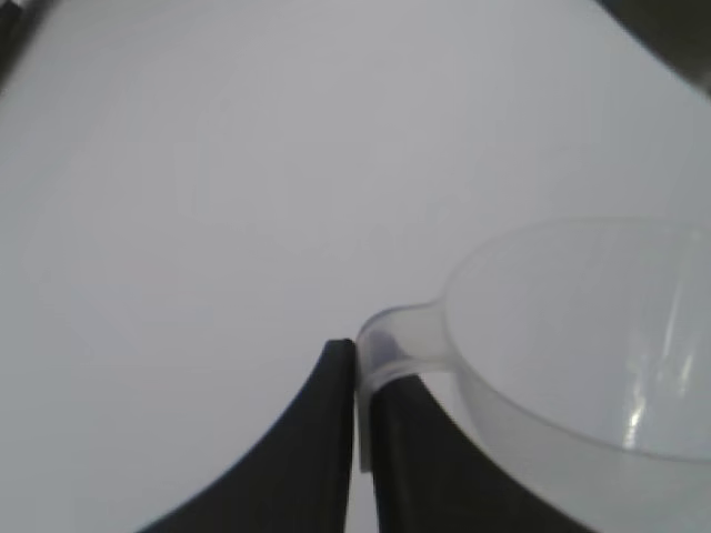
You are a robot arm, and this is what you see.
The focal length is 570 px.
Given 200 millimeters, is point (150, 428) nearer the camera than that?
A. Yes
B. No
B

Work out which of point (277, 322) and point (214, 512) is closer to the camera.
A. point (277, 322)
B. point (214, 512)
B

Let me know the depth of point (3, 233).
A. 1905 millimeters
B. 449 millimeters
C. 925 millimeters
B

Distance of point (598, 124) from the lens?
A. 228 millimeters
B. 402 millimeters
B

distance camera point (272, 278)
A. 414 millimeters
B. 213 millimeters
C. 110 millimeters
A

